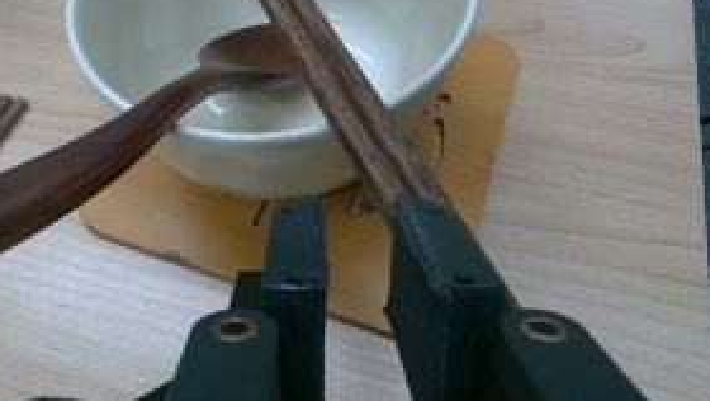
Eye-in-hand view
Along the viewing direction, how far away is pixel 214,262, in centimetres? Roughly 18.5 cm.
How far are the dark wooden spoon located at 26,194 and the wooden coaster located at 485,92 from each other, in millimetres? Roughly 181 mm in a straight line.
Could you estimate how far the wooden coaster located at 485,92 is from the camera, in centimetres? 22.6 cm from the camera.
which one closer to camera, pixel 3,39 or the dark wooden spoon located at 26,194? The dark wooden spoon located at 26,194, it seems.
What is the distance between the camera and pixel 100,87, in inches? Around 5.4 in.
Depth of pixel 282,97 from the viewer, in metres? Its depth is about 0.223 m.
